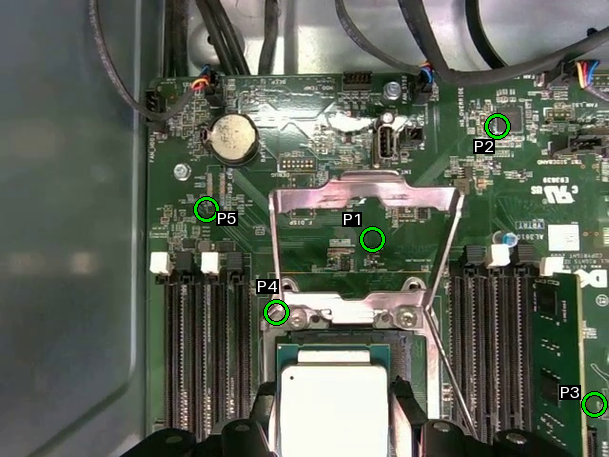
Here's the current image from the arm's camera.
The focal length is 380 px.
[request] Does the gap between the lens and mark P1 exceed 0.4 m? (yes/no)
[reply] no
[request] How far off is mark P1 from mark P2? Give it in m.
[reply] approximately 0.075 m
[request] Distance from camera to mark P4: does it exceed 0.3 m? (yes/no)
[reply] no
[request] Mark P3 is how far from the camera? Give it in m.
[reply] approximately 0.162 m
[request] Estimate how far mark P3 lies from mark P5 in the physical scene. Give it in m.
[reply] approximately 0.189 m
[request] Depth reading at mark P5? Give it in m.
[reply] approximately 0.168 m
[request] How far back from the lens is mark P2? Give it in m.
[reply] approximately 0.166 m
